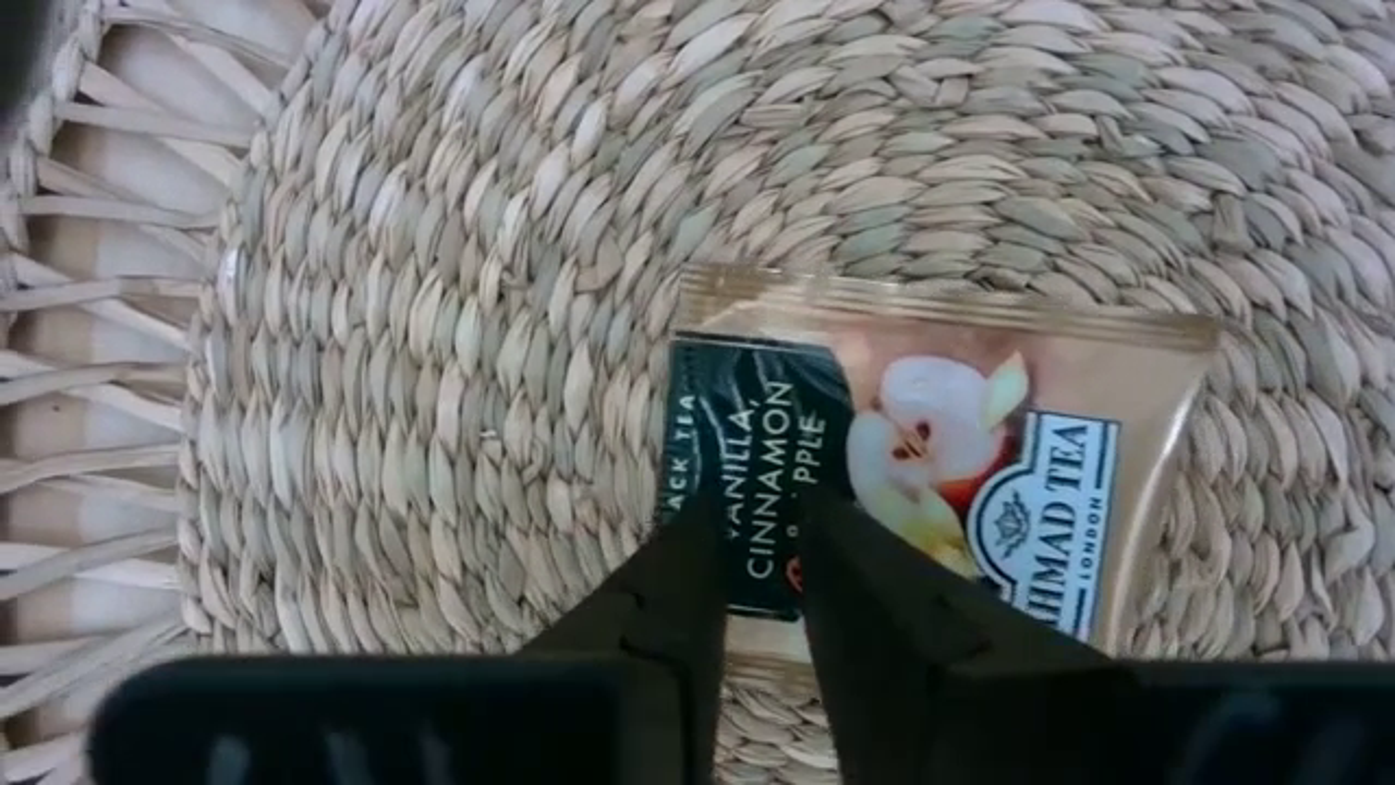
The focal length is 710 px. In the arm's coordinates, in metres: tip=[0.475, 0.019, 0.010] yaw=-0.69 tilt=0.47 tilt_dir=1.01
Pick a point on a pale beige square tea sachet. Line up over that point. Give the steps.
Pale beige square tea sachet: pixel (938, 480)
Going straight down, the gripper lands at: (766, 521)
Error right in the image ≈ 0.027 m
Error up in the image ≈ 0.007 m
Image right, in the arm's axes = (cos(yaw), sin(yaw)) = (cos(-0.69), sin(-0.69)) = (0.771, -0.637)
Image up, in the arm's axes = (-sin(yaw), cos(yaw)) = (0.637, 0.771)
Move = error right × image right + error up × image up = 0.027 × (0.771, -0.637) + 0.007 × (0.637, 0.771) = (0.025, -0.012) m
New position = tip + move = (0.475, 0.019) + (0.025, -0.012) = (0.500, 0.007) m
Distance to move = √(0.025² + (-0.012)²) = 0.028 m
Lined up already (within 0.02 m)? 0.028 ≥ 0.02, so no
